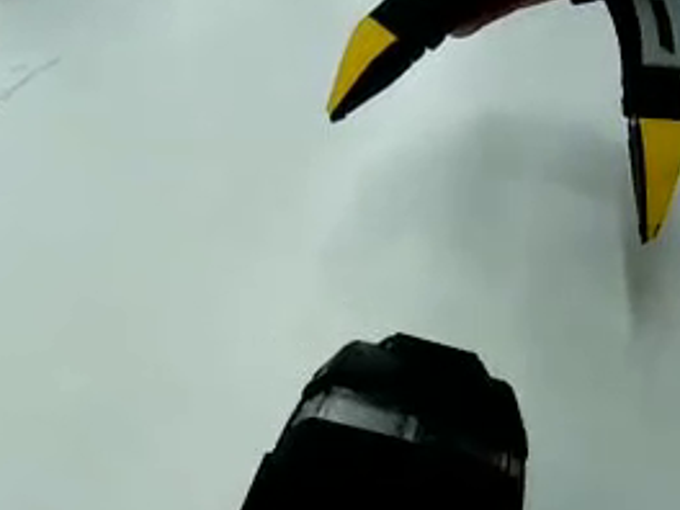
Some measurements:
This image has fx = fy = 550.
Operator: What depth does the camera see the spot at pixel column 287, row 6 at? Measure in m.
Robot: 0.546
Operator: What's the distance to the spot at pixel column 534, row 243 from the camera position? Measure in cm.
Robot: 25.6
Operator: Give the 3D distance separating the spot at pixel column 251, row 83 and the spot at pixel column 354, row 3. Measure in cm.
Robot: 24.9
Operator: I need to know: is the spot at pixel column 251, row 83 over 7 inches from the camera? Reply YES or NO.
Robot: YES
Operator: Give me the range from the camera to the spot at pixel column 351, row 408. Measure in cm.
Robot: 8.0
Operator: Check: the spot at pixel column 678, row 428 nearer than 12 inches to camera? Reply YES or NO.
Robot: YES
